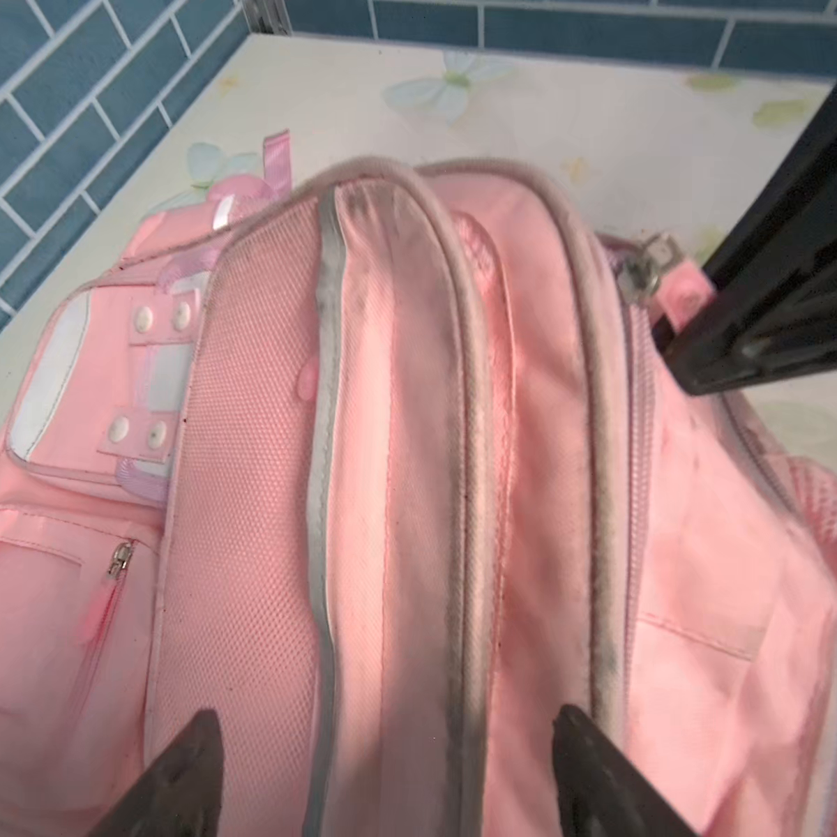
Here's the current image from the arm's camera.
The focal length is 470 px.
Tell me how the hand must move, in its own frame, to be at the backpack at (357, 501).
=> 0.8 cm left, 2.1 cm up, 4.1 cm forward
